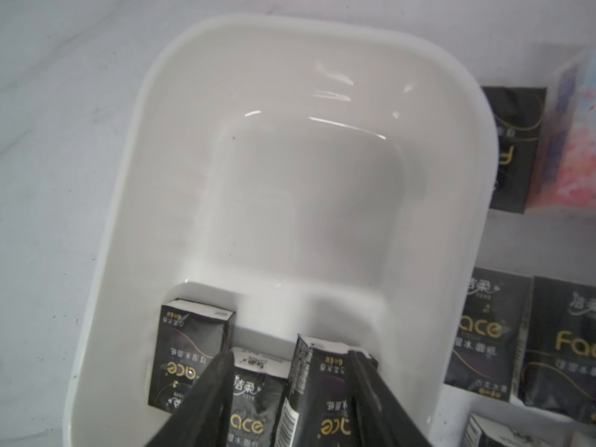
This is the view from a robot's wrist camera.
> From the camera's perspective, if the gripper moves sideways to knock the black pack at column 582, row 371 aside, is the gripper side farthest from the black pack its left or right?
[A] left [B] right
A
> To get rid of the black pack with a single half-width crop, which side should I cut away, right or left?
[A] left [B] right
B
